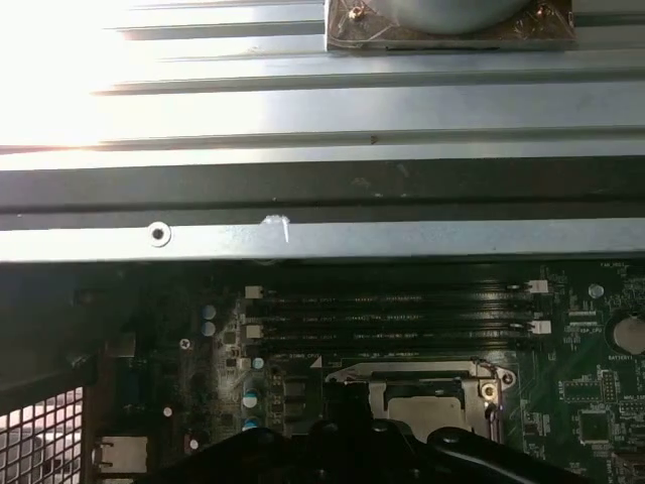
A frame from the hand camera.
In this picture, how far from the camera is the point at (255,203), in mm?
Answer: 77 mm
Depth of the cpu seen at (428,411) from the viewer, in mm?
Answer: 207 mm
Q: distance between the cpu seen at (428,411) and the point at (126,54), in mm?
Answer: 295 mm
